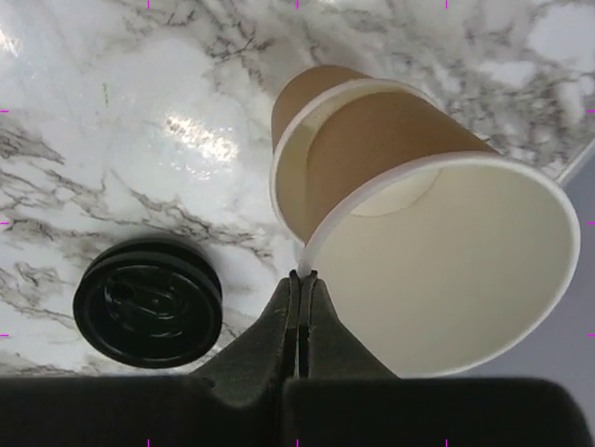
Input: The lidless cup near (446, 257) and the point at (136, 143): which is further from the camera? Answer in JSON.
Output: {"value": "point at (136, 143)"}
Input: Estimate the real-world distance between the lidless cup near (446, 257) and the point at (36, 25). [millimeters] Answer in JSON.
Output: {"value_mm": 228}
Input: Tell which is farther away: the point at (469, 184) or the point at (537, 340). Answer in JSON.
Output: {"value": "point at (537, 340)"}
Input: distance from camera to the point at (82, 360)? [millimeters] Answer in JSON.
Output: {"value_mm": 368}
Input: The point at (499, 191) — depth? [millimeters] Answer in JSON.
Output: {"value_mm": 171}
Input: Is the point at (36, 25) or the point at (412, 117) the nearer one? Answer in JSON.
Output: {"value": "point at (412, 117)"}
